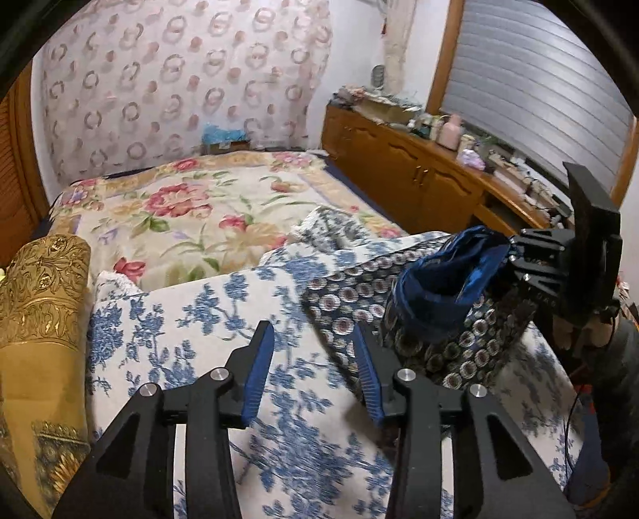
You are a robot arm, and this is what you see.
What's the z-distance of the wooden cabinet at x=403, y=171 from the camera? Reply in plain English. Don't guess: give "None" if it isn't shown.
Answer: The image puts the wooden cabinet at x=403, y=171 at a depth of 1.355 metres.
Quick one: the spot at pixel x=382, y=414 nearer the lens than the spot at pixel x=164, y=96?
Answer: Yes.
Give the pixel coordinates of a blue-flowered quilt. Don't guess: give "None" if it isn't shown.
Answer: x=224, y=315
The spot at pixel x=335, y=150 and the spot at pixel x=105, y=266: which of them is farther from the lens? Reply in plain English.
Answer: Of the spot at pixel x=335, y=150 and the spot at pixel x=105, y=266, the camera is farther from the spot at pixel x=335, y=150.
